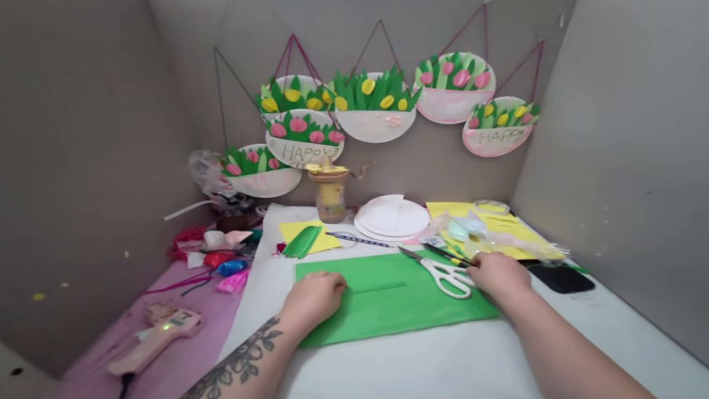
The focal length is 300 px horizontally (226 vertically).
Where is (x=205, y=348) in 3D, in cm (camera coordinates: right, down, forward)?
(-19.5, 26.0, 38.1)

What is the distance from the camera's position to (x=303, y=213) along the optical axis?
2.511 feet

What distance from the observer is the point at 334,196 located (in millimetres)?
705

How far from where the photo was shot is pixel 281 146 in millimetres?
685

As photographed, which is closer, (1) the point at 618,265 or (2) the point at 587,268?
(1) the point at 618,265

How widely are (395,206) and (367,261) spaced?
24.6 centimetres

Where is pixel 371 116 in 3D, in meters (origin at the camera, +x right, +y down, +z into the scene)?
(0.036, -0.227, 0.623)

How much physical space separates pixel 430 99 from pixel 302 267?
0.522 meters

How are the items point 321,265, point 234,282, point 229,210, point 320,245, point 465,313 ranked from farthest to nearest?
point 229,210 → point 320,245 → point 321,265 → point 234,282 → point 465,313

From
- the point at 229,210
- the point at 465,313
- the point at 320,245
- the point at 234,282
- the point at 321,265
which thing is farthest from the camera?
the point at 229,210

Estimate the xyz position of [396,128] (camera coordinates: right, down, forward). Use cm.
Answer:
(9.1, -20.5, 65.1)

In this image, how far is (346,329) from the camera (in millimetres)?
403

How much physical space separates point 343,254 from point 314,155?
30.6 centimetres

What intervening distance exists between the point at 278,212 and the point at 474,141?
0.521m

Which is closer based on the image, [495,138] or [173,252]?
[173,252]

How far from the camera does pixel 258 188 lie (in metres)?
0.740

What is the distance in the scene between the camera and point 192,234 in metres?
0.620

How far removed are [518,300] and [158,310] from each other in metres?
0.507

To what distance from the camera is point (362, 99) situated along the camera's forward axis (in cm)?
61.0

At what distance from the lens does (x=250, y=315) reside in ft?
1.434

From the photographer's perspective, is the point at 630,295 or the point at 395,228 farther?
the point at 395,228

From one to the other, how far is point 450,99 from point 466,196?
32.9 centimetres

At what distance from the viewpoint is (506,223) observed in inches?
27.62
